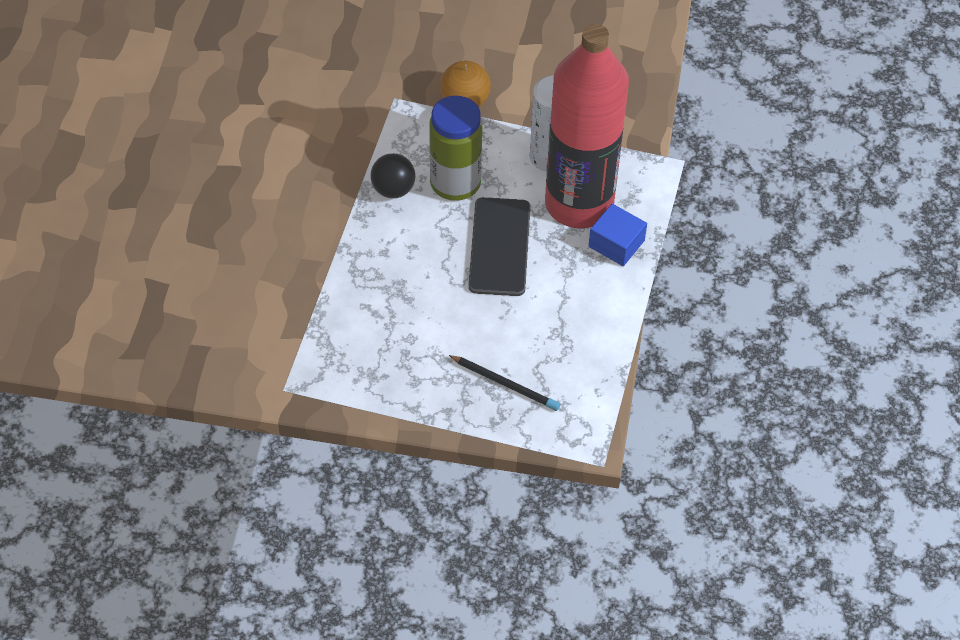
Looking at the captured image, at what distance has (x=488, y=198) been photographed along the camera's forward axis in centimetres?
242.2

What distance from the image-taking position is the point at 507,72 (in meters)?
2.550

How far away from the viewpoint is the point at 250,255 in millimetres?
2378

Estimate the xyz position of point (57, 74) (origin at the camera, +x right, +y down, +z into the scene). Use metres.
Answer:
(-0.557, -0.324, 2.535)

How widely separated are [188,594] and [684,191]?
1.077m

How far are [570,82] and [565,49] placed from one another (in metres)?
0.374

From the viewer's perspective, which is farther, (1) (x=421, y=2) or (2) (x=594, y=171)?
(1) (x=421, y=2)

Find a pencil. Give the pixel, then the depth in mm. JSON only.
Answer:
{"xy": [507, 382], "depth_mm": 2268}

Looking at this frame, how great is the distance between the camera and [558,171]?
233.5 cm

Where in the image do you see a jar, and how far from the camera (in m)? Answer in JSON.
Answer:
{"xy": [455, 148], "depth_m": 2.335}

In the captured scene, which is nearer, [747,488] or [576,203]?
[576,203]

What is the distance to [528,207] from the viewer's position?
241.5 cm

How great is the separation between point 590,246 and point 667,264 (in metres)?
0.787

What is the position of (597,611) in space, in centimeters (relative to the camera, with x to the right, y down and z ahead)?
(17.2, 42.6, 280.8)

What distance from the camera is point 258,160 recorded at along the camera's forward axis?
2461mm

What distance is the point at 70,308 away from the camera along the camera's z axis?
2330 mm

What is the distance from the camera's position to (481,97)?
247.7 centimetres

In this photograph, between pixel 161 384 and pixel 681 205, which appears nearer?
pixel 161 384

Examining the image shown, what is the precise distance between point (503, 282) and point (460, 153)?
166 millimetres
